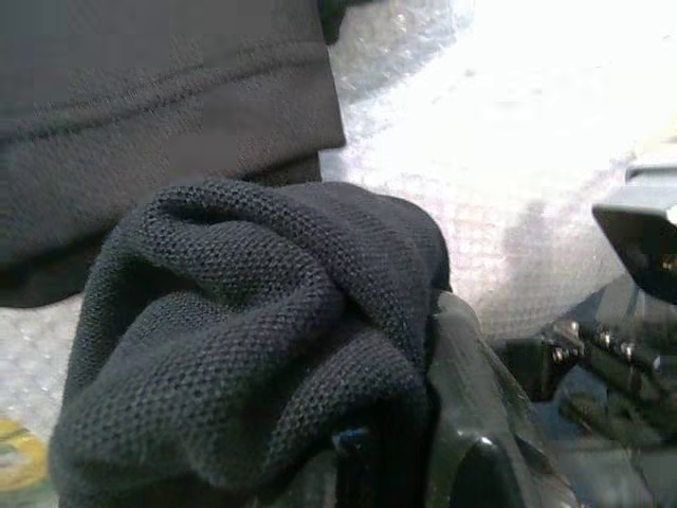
The distance between the lens and the surface at (97, 292) is 3 inches.
Looking through the camera, the surface at (551, 247) is about 10 inches away.
Looking through the camera, the surface at (384, 200) is about 4 inches away.
